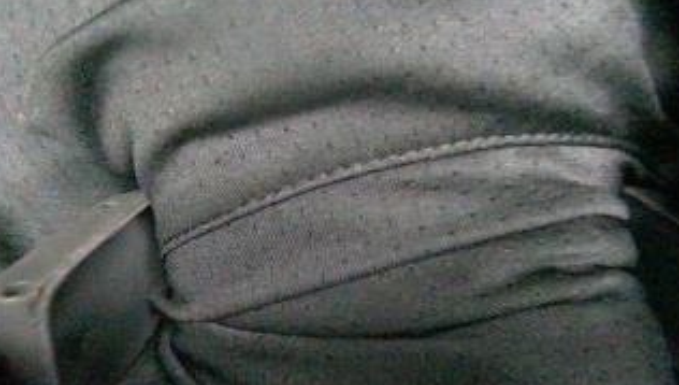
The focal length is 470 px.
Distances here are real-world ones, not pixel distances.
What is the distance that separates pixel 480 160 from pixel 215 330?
5.7 cm

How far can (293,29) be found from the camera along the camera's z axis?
82 millimetres

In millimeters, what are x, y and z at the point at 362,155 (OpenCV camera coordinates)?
(4, -6, 82)

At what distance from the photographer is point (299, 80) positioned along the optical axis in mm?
82

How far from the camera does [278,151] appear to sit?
0.08m

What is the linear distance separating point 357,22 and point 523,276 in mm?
53

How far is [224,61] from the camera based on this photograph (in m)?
0.09

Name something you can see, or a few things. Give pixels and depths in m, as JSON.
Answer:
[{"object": "dark garment", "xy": [392, 224], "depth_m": 0.082}]

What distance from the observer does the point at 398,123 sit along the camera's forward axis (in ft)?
0.27

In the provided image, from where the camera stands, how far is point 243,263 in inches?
3.39

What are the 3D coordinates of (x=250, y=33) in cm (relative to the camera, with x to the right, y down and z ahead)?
(-1.6, -2.9, 8.4)

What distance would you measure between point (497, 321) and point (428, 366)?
1.5 cm

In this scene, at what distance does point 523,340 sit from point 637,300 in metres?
0.02

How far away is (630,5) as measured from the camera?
3.08 inches

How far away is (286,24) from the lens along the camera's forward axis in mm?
82
